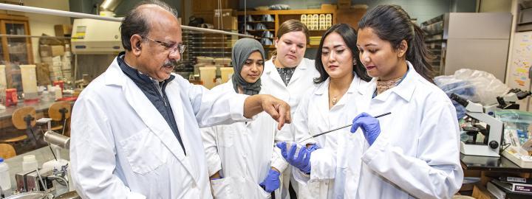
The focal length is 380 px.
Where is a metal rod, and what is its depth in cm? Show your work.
Pixel: (340, 127)
Opposite edges: (299, 141), (391, 112)
Span in the image = √((391 − 299)² + (141 − 112)²) = 96 px
Real span ≈ 31.0 cm
Depth = focal length × real span / span in the image = 380 × 31.0 / 96 = 122.7 cm
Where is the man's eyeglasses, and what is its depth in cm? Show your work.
Pixel: (170, 46)
Opposite edges: (143, 37), (184, 50)
Span in the image = √((184 − 143)² + (50 − 37)²) = 43 px
Real span ≈ 12.6 cm
Depth = focal length × real span / span in the image = 380 × 12.6 / 43 = 111.3 cm
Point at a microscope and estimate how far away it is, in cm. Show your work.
Pixel: (482, 128)
Opposite edges: (454, 93), (491, 156)
Span in the image = √((491 − 454)² + (156 − 93)²) = 73 px
Real span ≈ 40.4 cm
Depth = focal length × real span / span in the image = 380 × 40.4 / 73 = 210.3 cm
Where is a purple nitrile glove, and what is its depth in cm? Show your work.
Pixel: (298, 159)
Opposite edges: (277, 143), (309, 165)
Span in the image = √((309 − 277)² + (165 − 143)²) = 39 px
Real span ≈ 14.5 cm
Depth = focal length × real span / span in the image = 380 × 14.5 / 39 = 141.3 cm
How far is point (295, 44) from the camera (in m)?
1.93
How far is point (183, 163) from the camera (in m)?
1.12
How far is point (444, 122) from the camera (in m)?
1.08
